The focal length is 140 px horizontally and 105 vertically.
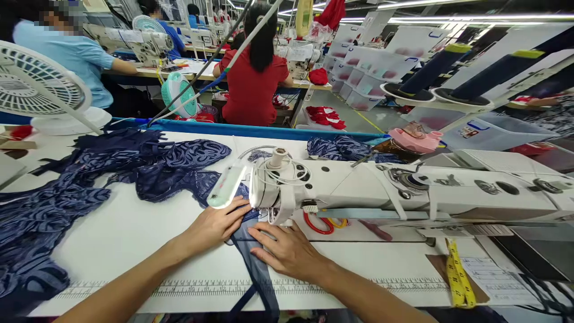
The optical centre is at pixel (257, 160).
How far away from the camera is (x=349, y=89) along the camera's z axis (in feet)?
9.19

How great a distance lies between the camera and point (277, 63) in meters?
0.78

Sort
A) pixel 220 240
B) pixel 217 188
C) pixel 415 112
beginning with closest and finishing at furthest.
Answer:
pixel 217 188 → pixel 220 240 → pixel 415 112

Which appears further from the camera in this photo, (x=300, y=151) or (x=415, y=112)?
(x=415, y=112)

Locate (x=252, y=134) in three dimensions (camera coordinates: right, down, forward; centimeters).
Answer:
(-2.3, -15.4, 62.7)

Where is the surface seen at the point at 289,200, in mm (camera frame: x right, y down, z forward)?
(28, 47, 125)

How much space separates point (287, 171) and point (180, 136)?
1.539 feet

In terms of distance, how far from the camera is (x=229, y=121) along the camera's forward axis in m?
1.00

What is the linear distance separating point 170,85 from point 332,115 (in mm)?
1453

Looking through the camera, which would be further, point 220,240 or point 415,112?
point 415,112

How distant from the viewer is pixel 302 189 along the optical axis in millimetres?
166

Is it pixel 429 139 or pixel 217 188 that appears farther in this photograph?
pixel 429 139

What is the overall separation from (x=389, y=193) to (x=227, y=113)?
3.264 ft

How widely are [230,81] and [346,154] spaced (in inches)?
33.19

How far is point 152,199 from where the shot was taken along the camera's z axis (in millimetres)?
313

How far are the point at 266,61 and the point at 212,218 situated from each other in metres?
0.99

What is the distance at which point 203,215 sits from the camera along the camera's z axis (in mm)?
296

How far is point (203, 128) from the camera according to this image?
0.62 metres

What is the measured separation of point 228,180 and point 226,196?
28 mm

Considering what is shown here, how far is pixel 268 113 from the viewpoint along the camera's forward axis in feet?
3.18

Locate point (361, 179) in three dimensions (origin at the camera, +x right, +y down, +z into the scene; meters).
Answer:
(0.133, 0.032, 0.181)

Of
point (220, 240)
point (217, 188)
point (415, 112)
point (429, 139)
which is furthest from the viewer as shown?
point (415, 112)

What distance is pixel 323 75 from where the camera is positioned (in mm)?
1064
